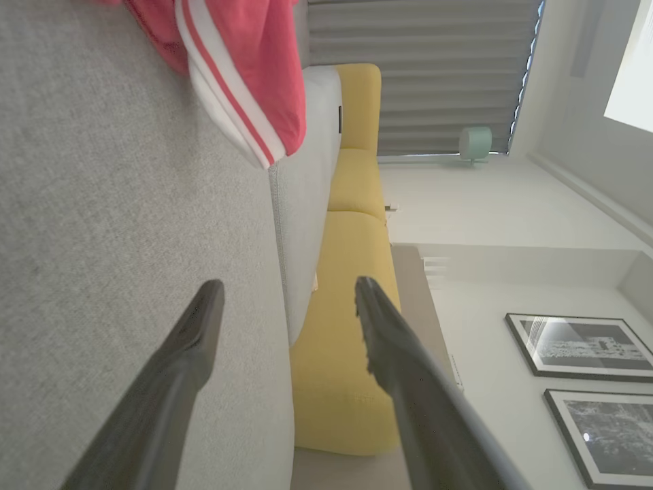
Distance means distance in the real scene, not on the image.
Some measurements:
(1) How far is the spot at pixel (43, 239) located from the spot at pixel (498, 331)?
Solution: ~6.9 feet
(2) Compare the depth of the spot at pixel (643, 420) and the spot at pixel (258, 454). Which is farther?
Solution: the spot at pixel (643, 420)
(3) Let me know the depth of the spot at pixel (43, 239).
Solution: ~0.3 feet
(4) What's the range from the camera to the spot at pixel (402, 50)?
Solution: ~11.1 feet
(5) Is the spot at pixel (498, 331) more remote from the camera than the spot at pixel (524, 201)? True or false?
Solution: false
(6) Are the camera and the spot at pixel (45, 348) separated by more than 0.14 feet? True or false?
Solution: true
